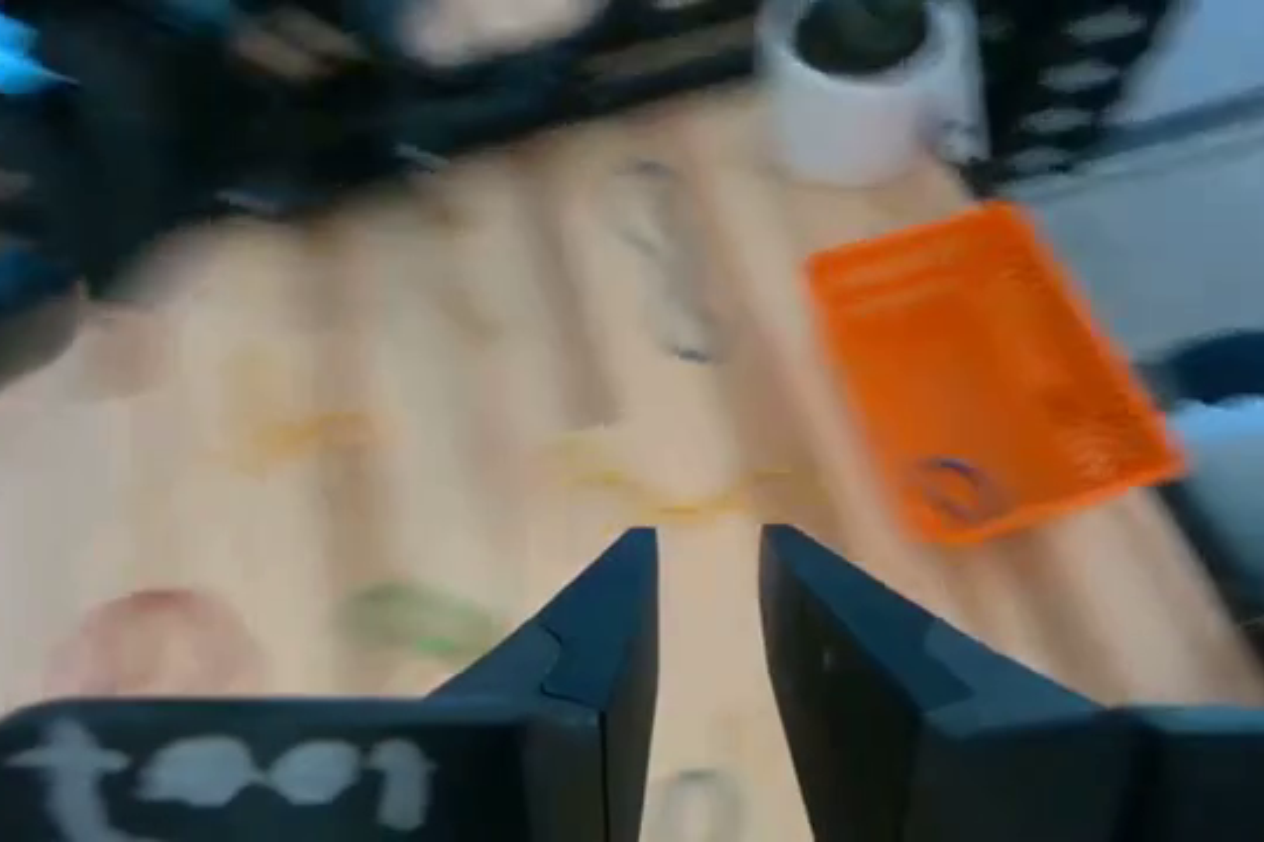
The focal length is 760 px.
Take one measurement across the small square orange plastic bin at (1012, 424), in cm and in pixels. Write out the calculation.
True size ≈ 11.0 cm
Edge pixels: (860, 421), (1094, 325)
Size in pixels = sqrt((1094 - 860)^2 + (421 - 325)^2) = 253 px
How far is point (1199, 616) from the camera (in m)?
0.328
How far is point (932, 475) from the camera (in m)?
0.364
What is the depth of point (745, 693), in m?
0.333
